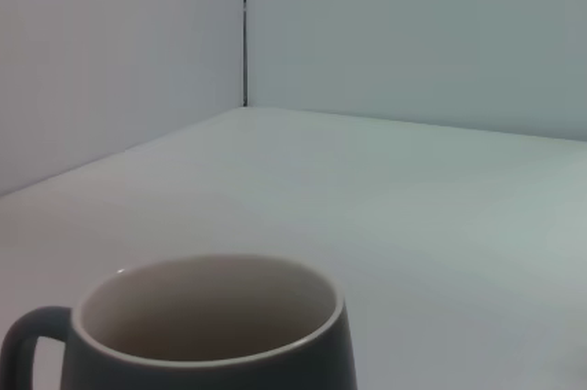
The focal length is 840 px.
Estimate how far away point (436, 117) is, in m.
0.86
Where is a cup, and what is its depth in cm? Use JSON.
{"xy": [249, 383], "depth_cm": 22.0}
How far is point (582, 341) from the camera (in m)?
0.42
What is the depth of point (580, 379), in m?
0.38
